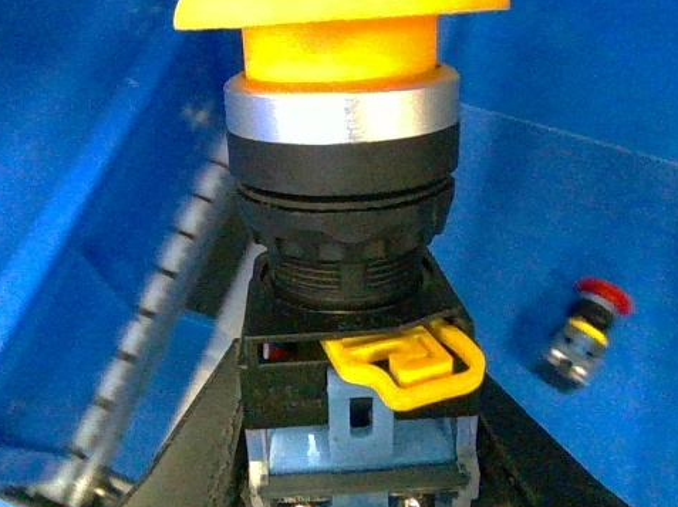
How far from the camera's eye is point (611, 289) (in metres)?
0.390

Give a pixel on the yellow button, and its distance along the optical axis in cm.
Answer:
[344, 3], 5.7 cm

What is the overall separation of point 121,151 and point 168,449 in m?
0.234

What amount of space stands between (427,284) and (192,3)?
0.153ft

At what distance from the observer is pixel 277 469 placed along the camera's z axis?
73mm

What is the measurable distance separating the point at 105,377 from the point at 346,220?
1.222 ft

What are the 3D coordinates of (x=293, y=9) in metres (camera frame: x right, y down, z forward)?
(-0.005, -0.025, 0.057)

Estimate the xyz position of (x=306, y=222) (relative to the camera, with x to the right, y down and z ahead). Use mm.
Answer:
(-4, -4, 67)

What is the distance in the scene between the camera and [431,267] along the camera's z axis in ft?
0.269

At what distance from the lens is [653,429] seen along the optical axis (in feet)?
1.174

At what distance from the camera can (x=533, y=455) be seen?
0.235 feet

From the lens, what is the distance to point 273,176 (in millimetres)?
67

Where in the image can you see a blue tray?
(640, 70)

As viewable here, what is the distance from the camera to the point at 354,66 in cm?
6.4

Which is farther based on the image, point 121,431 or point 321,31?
point 121,431

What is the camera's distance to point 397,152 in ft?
0.215

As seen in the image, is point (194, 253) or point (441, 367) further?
point (194, 253)

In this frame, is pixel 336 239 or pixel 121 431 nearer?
pixel 336 239

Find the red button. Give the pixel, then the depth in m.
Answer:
[586, 331], 0.366 m
